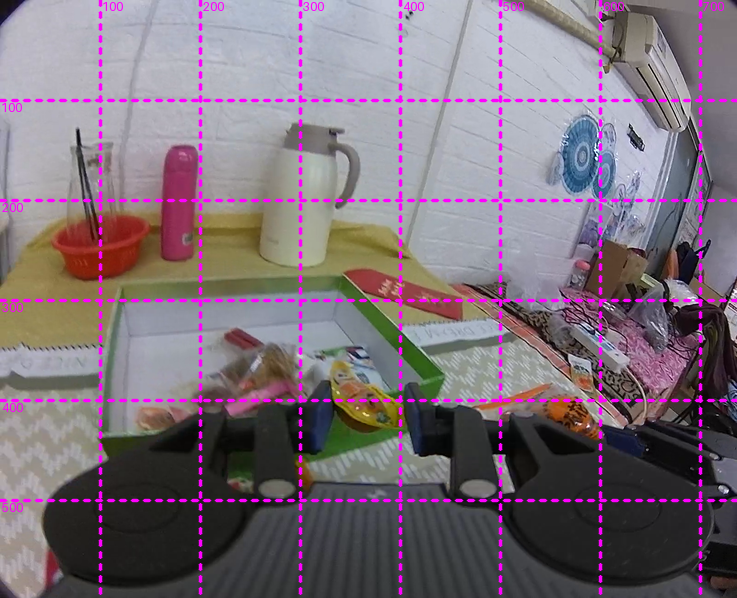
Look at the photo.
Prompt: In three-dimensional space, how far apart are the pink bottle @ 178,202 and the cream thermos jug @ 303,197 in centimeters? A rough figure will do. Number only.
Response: 22

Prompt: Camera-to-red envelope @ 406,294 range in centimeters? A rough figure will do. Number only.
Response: 61

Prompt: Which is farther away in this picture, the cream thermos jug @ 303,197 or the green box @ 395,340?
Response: cream thermos jug

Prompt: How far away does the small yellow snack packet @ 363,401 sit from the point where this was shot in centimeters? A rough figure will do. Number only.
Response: 14

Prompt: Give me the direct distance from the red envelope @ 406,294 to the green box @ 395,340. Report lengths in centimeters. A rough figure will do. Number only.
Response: 26

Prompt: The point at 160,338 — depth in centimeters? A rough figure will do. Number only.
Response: 34

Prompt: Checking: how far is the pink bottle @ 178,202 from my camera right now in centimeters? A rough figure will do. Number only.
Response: 49

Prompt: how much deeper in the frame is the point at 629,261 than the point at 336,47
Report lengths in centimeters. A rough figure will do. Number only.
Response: 67

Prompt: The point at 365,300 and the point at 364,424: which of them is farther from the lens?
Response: point at 365,300

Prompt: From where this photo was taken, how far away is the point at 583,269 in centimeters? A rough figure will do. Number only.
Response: 135

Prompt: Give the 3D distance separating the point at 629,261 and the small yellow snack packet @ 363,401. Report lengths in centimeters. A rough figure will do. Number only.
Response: 156

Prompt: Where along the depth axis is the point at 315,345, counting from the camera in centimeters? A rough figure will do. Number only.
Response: 41

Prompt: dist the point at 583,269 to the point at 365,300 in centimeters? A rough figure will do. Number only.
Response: 134

